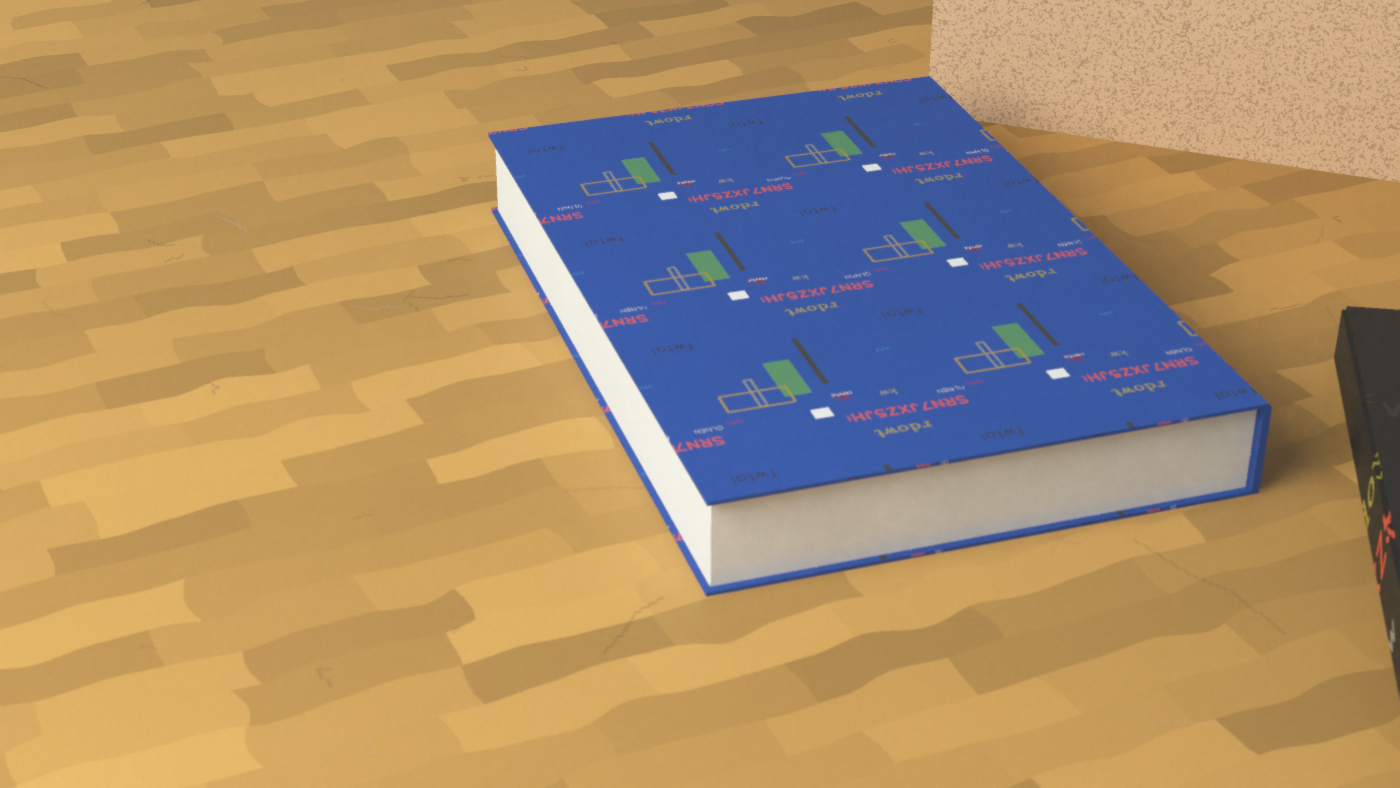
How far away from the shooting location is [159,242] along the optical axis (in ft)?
2.069

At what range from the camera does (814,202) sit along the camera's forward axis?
59.9 cm

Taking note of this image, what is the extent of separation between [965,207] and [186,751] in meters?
0.253

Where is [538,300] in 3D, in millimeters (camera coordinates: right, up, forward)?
(-42, 24, 603)

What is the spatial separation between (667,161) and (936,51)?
117mm

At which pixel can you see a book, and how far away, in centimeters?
[860, 333], 54.0 centimeters

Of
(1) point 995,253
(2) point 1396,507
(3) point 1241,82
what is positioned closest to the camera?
(2) point 1396,507

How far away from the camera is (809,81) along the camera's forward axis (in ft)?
2.385

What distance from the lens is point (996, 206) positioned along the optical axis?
0.598m

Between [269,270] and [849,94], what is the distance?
0.558 ft

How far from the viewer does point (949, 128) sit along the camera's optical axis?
639mm

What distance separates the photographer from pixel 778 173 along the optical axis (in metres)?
0.614

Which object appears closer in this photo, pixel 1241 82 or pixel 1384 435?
pixel 1384 435

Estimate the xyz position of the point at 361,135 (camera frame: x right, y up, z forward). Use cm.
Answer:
(-10.0, 7.7, 69.1)

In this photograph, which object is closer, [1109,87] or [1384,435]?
[1384,435]

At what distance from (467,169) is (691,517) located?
0.206 meters

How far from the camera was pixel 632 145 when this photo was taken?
629mm

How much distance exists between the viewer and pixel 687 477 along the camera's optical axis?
0.497 m
